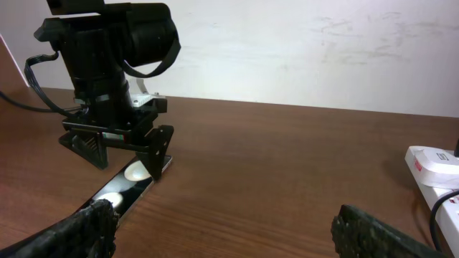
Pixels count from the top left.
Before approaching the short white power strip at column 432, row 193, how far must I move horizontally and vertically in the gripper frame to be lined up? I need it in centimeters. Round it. 26cm to the right and 13cm down.
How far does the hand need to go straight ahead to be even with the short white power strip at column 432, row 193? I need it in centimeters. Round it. 16cm.
